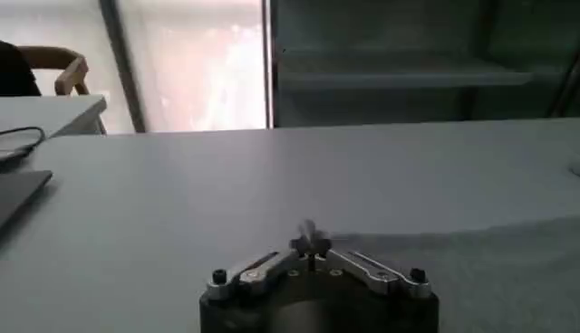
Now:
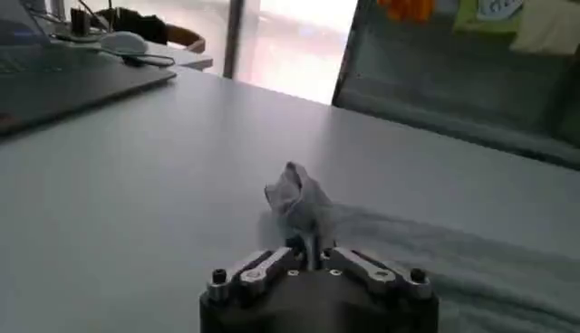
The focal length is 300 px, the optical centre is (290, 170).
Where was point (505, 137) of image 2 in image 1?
[457, 80]
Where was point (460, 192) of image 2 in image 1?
[566, 247]
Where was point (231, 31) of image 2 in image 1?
[113, 35]
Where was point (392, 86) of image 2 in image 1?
[324, 53]
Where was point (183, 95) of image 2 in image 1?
[79, 217]
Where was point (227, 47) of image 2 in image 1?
[117, 56]
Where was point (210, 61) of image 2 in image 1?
[102, 102]
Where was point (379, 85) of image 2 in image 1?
[310, 56]
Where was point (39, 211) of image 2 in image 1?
out of view
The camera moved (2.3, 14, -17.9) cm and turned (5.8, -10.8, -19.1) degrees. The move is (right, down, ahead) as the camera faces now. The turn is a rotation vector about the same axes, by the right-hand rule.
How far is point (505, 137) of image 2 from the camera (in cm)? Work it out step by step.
Match in image 1: (457, 80)
Lens distortion: small
Without the rotation = (457, 80) rotated by (-5.8, 10.8, 19.1) degrees = (555, 178)
Shift in x = 555 - 505 = 50 px
Pixels from centre = 555 - 290 = 265 px
Depth = (focal length * move right - pixels from centre * move ahead) / shift = (300 * 2.3 - 265 * (-17.9)) / 50 = (690 - (-4743.5)) / 50 = 5433.5 / 50 = 108.7 cm
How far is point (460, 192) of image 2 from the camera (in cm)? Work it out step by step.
Match in image 1: (566, 247)
Lens distortion: small
Without the rotation = (566, 247) rotated by (-5.8, 10.8, 19.1) degrees = (651, 426)
Shift in y = 426 - 192 = 234 px
Pixels from centre = 426 - 170 = 256 px
Depth = (focal length * move down - pixels from centre * move ahead) / shift = (300 * 14 - 256 * (-17.9)) / 234 = (4200 - (-4582.4)) / 234 = 8782.4 / 234 = 37.5 cm
